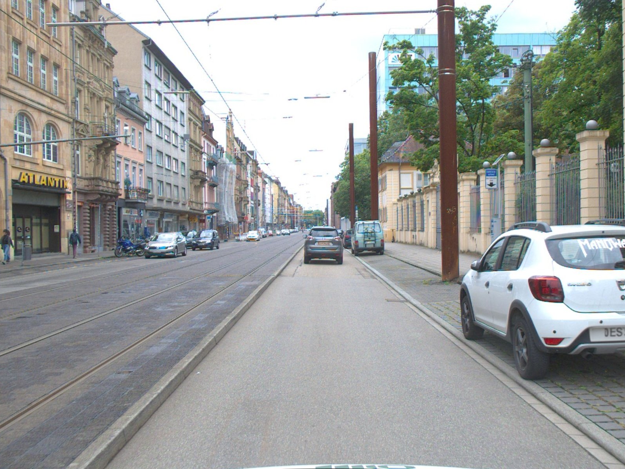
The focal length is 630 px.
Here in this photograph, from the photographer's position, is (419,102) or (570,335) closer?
(570,335)

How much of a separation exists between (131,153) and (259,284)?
42.7 metres

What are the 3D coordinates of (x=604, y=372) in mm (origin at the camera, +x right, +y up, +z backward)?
(3147, -1413, -6710)

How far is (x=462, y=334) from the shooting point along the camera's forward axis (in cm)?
950

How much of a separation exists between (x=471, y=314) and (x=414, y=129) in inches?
1526

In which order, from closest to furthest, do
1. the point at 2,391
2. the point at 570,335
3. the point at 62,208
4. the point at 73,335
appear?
the point at 2,391
the point at 570,335
the point at 73,335
the point at 62,208

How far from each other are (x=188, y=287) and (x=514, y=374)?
10.6m

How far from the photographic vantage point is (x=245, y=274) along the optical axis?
2069 cm

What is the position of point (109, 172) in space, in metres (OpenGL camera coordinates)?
(-15.94, 4.66, -49.96)

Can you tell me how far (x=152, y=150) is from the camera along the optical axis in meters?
62.6

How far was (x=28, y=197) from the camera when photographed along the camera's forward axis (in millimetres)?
36477

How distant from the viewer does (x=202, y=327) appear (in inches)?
365

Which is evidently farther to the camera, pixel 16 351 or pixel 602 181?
pixel 602 181

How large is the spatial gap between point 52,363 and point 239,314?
14.2 feet

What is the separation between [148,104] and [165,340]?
185 ft

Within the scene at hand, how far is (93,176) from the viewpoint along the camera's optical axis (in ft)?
152

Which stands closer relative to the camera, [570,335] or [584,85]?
[570,335]

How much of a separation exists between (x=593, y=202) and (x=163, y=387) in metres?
15.3

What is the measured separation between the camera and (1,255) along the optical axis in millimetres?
32924

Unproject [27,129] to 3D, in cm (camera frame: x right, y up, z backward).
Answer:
(-1635, 573, -3677)

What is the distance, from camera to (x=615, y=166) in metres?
16.6

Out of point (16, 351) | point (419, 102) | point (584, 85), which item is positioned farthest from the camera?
point (419, 102)

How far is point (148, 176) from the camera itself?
6082 cm
